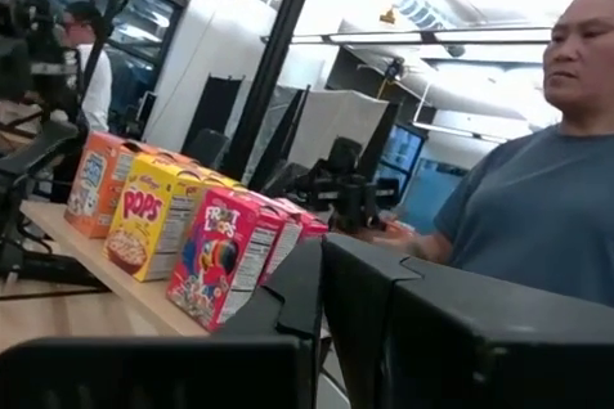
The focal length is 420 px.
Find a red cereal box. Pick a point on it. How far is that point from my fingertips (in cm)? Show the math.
Where the fingertips would meet: pixel (319, 253), depth ≈ 11.0 cm
Red cereal box: pixel (238, 223), depth ≈ 39.9 cm
Forward = object depth − fingertip depth = 39.9 − 11.0 = 28.9 cm
Right of the fingertips ≈ -5.0 cm
Down from the fingertips ≈ 2.1 cm
Total distance = √(forward² + right² + down²) = √(28.9² + (-5.0)² + 2.1²) = 29.4 cm
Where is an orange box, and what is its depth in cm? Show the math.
Location: (110, 152)
Edges: (88, 235), (123, 140)
Size in pixels = √((123 − 88)² + (235 − 140)²) = 101 px
Physical size ≈ 12.3 cm
Distance from the camera = focal length × physical size / size in pixels = 420 × 12.3 / 101 = 51.1 cm
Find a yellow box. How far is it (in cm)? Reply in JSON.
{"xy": [164, 190], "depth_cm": 44.8}
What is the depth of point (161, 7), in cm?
366.7
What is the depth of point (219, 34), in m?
3.868
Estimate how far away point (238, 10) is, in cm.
390.2
